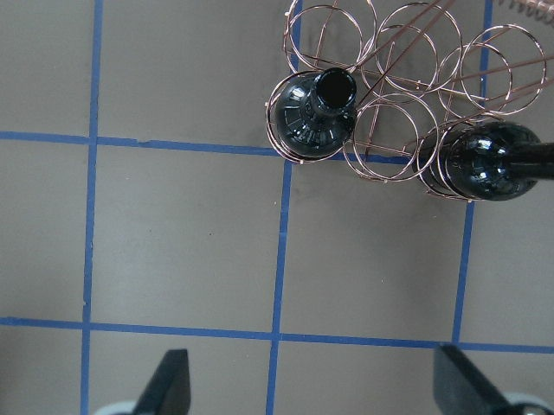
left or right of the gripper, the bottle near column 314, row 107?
Right
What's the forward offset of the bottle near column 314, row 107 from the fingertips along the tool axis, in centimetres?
Approx. 11.6 centimetres
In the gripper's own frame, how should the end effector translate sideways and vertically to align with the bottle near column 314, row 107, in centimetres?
1.1 centimetres right / 11.5 centimetres up
